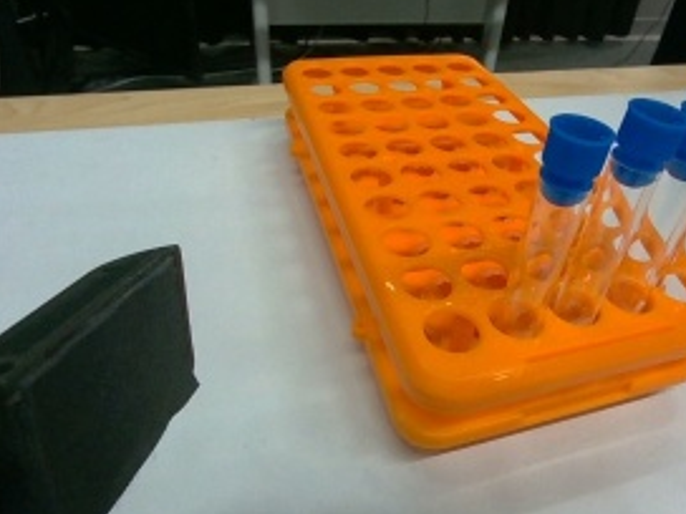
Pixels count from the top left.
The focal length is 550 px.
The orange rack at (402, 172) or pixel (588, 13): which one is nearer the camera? orange rack at (402, 172)
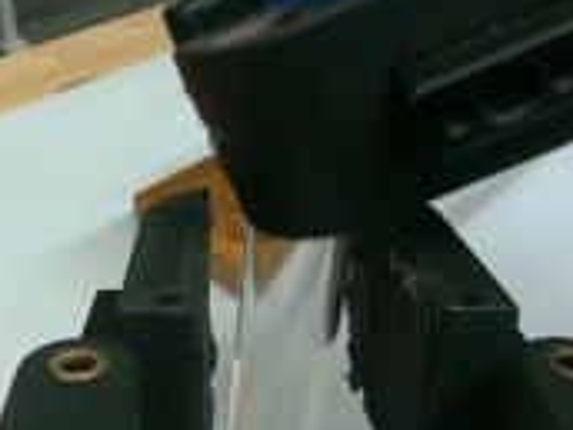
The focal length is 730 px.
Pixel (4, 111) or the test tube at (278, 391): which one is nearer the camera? test tube at (278, 391)
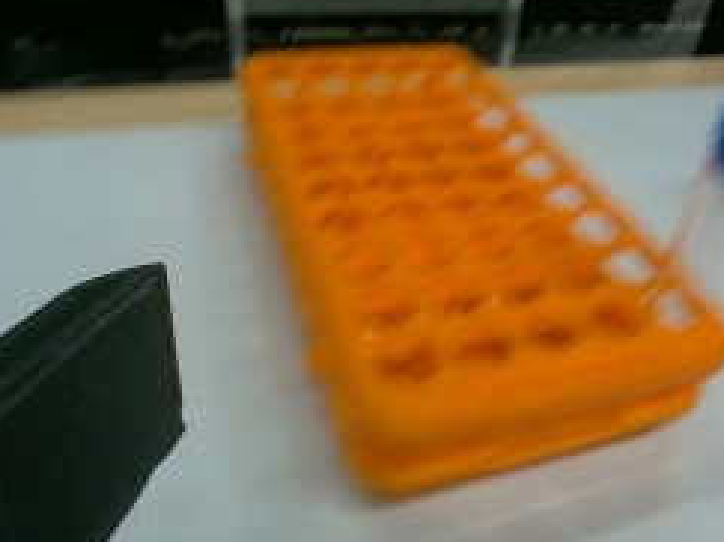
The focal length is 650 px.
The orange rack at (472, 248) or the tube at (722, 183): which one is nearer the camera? tube
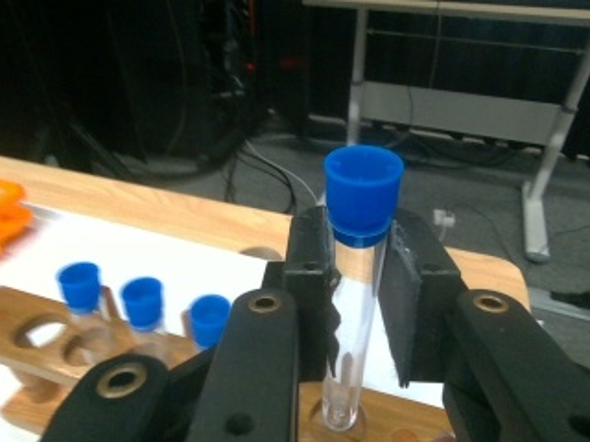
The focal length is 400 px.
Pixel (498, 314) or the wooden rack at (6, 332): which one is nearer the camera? pixel (498, 314)
